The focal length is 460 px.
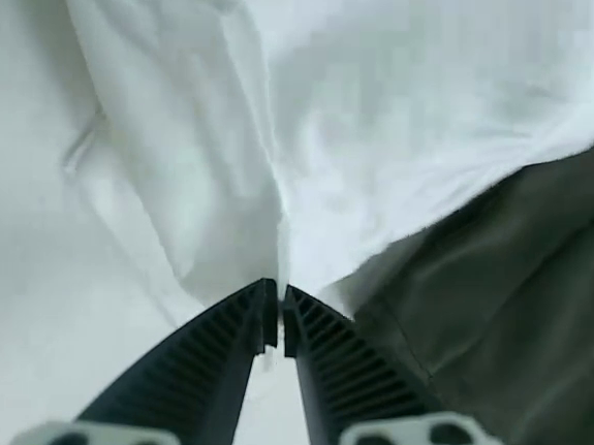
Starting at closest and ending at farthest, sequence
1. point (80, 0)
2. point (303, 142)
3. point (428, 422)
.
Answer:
point (428, 422) → point (80, 0) → point (303, 142)

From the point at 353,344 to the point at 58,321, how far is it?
0.116 meters

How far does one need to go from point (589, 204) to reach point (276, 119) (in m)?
0.127

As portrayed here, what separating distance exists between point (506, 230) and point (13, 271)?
0.176 meters

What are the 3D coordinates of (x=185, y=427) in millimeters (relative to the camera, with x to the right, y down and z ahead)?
(-19, 36, 81)

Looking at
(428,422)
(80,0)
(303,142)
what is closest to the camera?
(428,422)

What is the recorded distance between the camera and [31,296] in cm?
16.2

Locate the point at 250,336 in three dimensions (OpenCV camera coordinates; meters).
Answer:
(-0.011, 0.028, 0.115)

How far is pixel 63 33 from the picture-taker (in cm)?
14.3

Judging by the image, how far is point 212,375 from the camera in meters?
0.094

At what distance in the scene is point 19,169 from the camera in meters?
0.151

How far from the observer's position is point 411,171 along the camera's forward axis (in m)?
0.170

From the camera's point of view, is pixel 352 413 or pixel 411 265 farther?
pixel 411 265

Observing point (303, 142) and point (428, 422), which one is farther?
point (303, 142)

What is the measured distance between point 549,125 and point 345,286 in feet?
0.323

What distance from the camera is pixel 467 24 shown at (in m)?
0.168

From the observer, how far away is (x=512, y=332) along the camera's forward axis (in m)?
0.188

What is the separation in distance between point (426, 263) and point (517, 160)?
0.053m

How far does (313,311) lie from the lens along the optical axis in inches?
4.63

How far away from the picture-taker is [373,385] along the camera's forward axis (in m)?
0.092

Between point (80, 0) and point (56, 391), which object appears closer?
point (80, 0)

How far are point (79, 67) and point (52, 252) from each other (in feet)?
0.202

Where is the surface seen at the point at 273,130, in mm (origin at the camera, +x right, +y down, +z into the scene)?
(-8, -31, 156)
